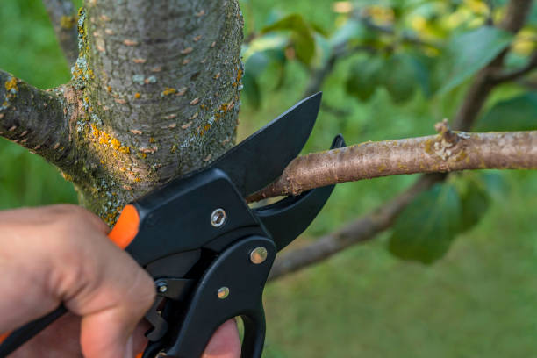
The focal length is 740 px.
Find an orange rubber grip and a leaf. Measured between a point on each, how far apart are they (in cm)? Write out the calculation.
Orange rubber grip: at (125, 227), depth ≈ 29.4 cm
Leaf: at (427, 225), depth ≈ 50.5 cm
Gap in the image plane ≈ 16.5 cm
Depth gap = 50.5 − 29.4 = 21.1 cm
Distance = √(gap in the image plane² + depth gap²) = √(16.5² + 21.1²) = 26.8 cm
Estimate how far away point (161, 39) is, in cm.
26.9
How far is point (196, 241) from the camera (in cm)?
31.2
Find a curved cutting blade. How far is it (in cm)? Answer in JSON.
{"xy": [295, 211], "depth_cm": 33.7}
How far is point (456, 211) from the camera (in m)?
0.52
